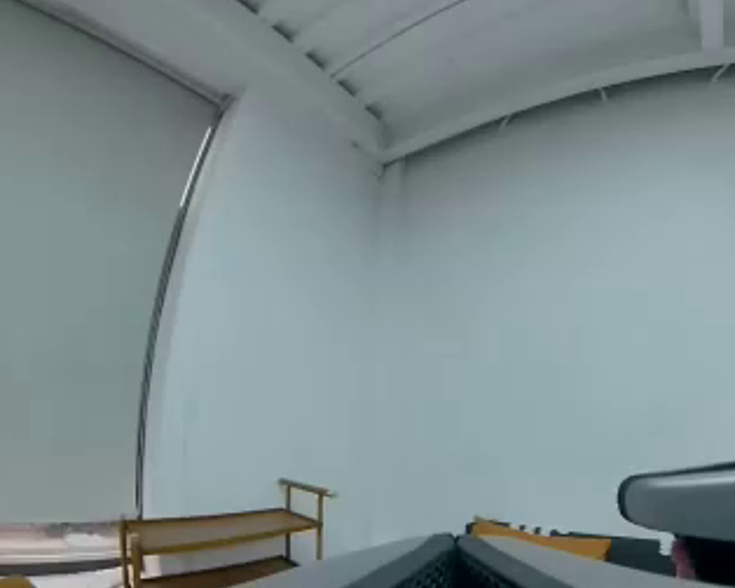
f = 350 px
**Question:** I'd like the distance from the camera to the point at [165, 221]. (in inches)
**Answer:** Approximately 52.1 in

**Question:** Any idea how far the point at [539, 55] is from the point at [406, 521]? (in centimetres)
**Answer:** Approximately 228.7 cm

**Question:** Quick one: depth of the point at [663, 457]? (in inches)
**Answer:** Approximately 33.1 in

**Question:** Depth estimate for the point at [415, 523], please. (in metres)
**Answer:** Approximately 1.401 m

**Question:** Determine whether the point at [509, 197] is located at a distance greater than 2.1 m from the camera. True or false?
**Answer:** False

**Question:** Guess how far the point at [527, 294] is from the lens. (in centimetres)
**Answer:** Approximately 136.7 cm

